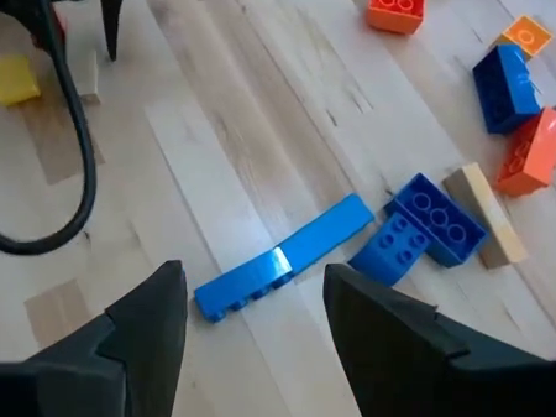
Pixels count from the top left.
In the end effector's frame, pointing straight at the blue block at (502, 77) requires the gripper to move up.
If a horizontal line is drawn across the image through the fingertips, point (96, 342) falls below it.
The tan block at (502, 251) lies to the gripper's right.
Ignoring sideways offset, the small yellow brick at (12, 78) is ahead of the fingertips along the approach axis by 22.8 centimeters.
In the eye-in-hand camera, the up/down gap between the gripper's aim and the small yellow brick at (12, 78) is 4.2 centimeters up.
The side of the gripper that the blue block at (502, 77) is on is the right.
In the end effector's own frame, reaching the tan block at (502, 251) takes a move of 18.7 centimeters to the right, 7.1 centimeters down and 15.6 centimeters forward.
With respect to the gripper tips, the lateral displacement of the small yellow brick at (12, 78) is 17.2 centimeters to the left.
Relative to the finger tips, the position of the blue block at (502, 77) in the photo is higher.
